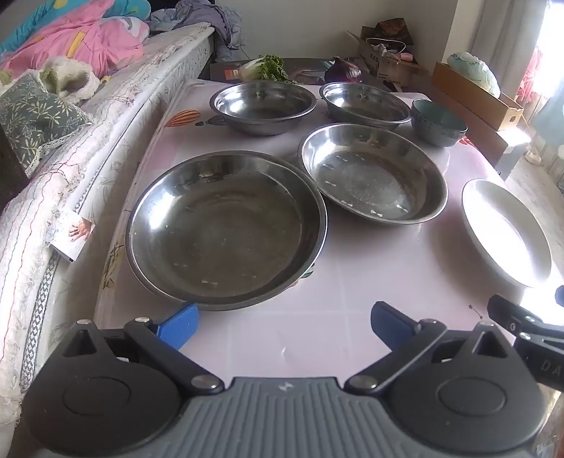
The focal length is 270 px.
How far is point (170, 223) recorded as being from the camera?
27.8cm

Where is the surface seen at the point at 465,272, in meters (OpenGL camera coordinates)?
(0.214, -0.049, -0.256)

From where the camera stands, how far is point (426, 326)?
0.082 meters

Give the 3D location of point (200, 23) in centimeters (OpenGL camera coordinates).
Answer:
(-42.1, 107.0, -102.8)

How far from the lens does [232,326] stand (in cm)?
21.6

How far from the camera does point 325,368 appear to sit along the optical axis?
19.7 cm

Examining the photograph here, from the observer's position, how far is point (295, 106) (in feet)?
1.367

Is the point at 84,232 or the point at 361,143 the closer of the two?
the point at 84,232

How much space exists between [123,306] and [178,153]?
0.236 metres

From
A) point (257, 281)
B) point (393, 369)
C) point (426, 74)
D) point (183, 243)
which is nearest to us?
point (393, 369)

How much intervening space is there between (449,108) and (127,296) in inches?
48.47

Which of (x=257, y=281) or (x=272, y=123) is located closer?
(x=257, y=281)

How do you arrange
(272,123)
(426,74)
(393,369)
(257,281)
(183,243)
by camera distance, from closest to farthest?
(393,369)
(257,281)
(183,243)
(272,123)
(426,74)

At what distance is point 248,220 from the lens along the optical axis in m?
0.285

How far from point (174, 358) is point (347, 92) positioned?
51.0cm

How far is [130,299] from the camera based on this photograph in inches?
8.81

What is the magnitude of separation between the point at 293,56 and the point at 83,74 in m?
1.622

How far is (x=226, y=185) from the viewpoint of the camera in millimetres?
305

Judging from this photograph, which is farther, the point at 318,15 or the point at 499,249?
the point at 318,15

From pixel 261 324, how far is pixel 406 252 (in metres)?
0.173

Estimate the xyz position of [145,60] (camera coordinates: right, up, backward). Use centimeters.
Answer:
(-38.6, 48.3, -57.5)

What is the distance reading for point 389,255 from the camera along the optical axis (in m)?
0.269

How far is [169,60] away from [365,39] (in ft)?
4.979
